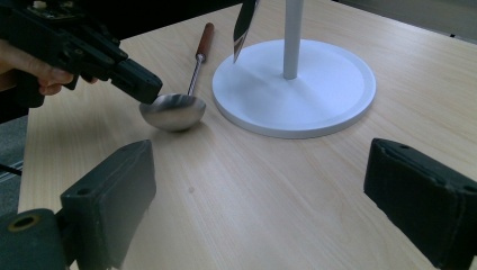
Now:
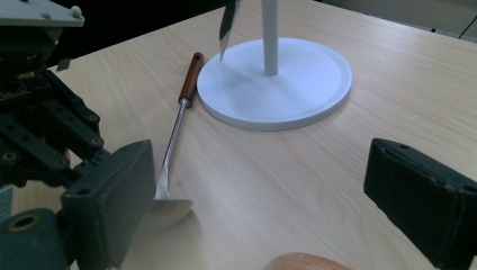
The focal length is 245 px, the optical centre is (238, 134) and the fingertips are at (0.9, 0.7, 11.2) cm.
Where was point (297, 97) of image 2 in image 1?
[317, 104]
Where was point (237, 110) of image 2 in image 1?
[254, 115]
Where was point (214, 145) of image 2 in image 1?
[228, 151]
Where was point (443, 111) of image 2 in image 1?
[473, 127]
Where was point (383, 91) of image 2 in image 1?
[408, 102]
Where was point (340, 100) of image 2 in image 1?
[363, 110]
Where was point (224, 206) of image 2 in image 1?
[238, 217]
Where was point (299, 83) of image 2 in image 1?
[319, 89]
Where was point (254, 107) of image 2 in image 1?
[272, 113]
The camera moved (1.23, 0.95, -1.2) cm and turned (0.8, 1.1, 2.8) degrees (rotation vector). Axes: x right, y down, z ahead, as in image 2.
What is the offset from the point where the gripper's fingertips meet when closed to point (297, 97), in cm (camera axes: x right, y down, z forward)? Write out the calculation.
Same point in image 1: (317, 104)
Lens distortion: small
Without the rotation = (317, 104) rotated by (-0.8, -1.1, -2.8) degrees = (310, 104)
Disparity in x = 310 - 297 = 13 px
Pixels from centre = 310 - 238 = 72 px
Depth = (focal length * move right - pixels from centre * move ahead) / disparity = (245 * 1.23 - 72 * (-1.2)) / 13 = (301.35 - (-86.4)) / 13 = 387.75 / 13 = 29.8 cm
Right of the camera = (x - centre x) * depth / focal length = (297 - 238) * 29.8 / 245 = 7.2 cm
Down from the camera = (y - centre y) * depth / focal length = (97 - 134) * 29.8 / 245 = -4.5 cm
Offset = (right, down, depth) - fingertips = (7.2, -4.5, 29.8) - (0.9, 0.7, 11.2) = (6.3, -5.2, 18.6) cm
Between the fingers? no
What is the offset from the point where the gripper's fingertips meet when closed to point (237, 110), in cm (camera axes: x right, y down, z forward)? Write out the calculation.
Same point in image 1: (254, 115)
Lens distortion: small
Without the rotation = (254, 115) rotated by (-0.8, -1.1, -2.8) degrees = (248, 118)
Disparity in x = 248 - 237 = 11 px
Pixels from centre = 248 - 238 = 10 px
Depth = (focal length * move right - pixels from centre * move ahead) / disparity = (245 * 1.23 - 10 * (-1.2)) / 11 = (301.35 - (-12)) / 11 = 313.35 / 11 = 28.5 cm
Right of the camera = (x - centre x) * depth / focal length = (237 - 238) * 28.5 / 245 = -0.1 cm
Down from the camera = (y - centre y) * depth / focal length = (110 - 134) * 28.5 / 245 = -2.8 cm
Offset = (right, down, depth) - fingertips = (-0.1, -2.8, 28.5) - (0.9, 0.7, 11.2) = (-1.0, -3.5, 17.3) cm
Between the fingers? no
